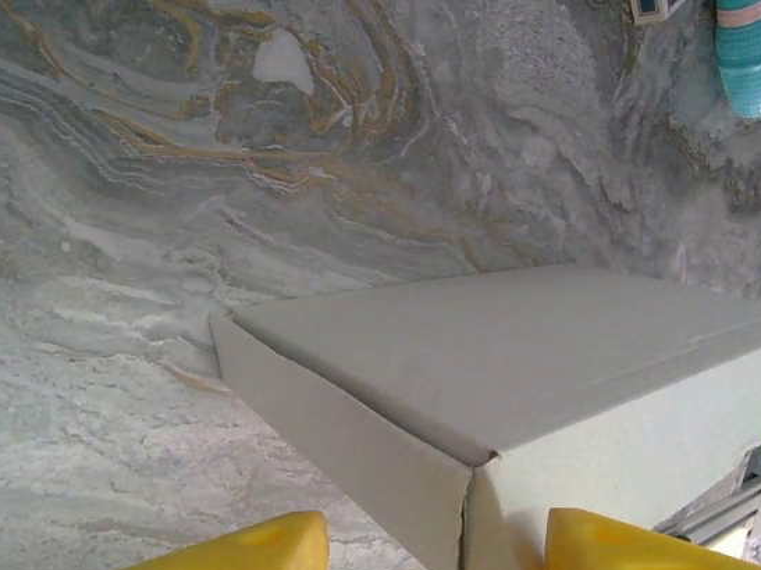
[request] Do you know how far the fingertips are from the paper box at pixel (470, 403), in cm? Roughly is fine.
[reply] 3 centimeters.
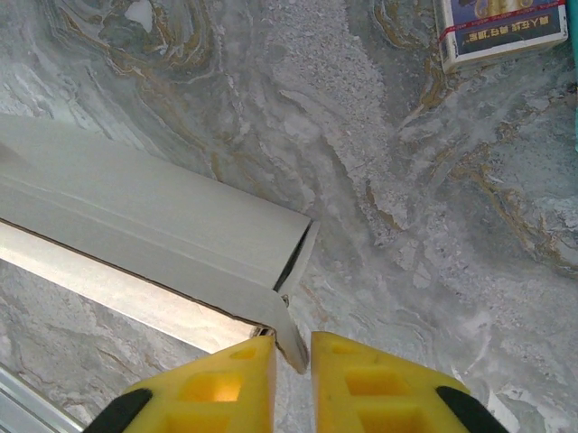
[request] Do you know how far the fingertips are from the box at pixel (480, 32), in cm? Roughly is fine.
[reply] 20 centimeters.
